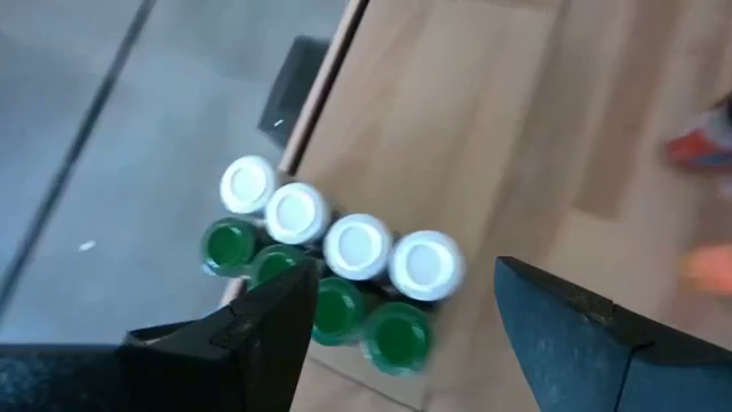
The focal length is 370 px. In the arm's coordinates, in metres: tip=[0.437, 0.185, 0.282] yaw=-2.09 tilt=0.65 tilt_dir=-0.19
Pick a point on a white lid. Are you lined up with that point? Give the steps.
White lid: at (428, 261)
Going straight down, the gripper lands at: (435, 290)
Gap right in the picture ≈ -0.004 m
Gap up in the picture ≈ 0.019 m
Picture right, in the arm's axes = (cos(yaw), sin(yaw)) = (cos(-2.09), sin(-2.09)) = (-0.496, -0.868)
Picture up, in the arm's axes = (-sin(yaw), cos(yaw)) = (0.868, -0.496)
Move = gap right * picture right + gap up * picture up = -0.004 * (-0.496, -0.868) + 0.019 * (0.868, -0.496) = (0.018, -0.006) m
New position = tip + move = (0.437, 0.185) + (0.018, -0.006) = (0.455, 0.179) m
Distance to move = sqrt(0.018^2 + (-0.006)^2) = 0.019 m
Lined up (within 0.02 m)? 0.019 < 0.02, so yes
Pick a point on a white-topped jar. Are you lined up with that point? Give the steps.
White-topped jar: at (299, 212)
Going straight down, the gripper lands at: (435, 290)
Gap right in the picture ≈ -0.091 m
Gap up in the picture ≈ 0.055 m
Picture right, in the arm's axes = (cos(yaw), sin(yaw)) = (cos(-2.09), sin(-2.09)) = (-0.496, -0.868)
Picture up, in the arm's axes = (-sin(yaw), cos(yaw)) = (0.868, -0.496)
Move = gap right * picture right + gap up * picture up = -0.091 * (-0.496, -0.868) + 0.055 * (0.868, -0.496) = (0.093, 0.052) m
New position = tip + move = (0.437, 0.185) + (0.093, 0.052) = (0.530, 0.237) m
Distance to move = sqrt(0.093^2 + 0.052^2) = 0.107 m
Lined up (within 0.02 m)? 0.107 >= 0.02, so no
